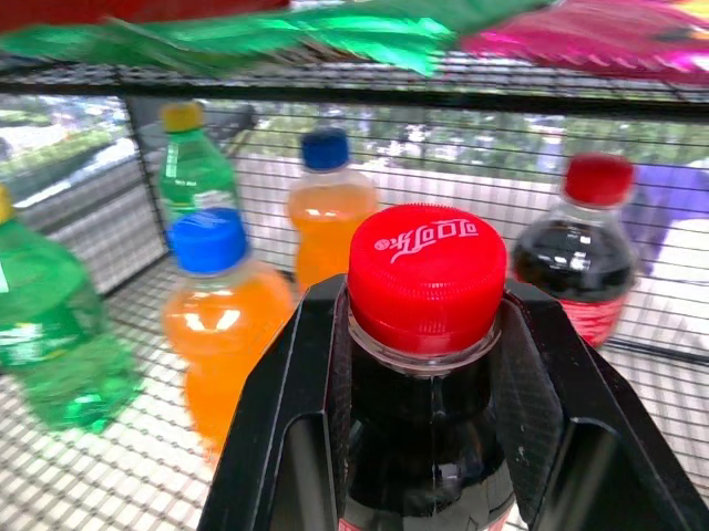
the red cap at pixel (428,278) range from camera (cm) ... 7
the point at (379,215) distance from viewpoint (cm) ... 9
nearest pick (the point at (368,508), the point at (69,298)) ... point at (368,508)
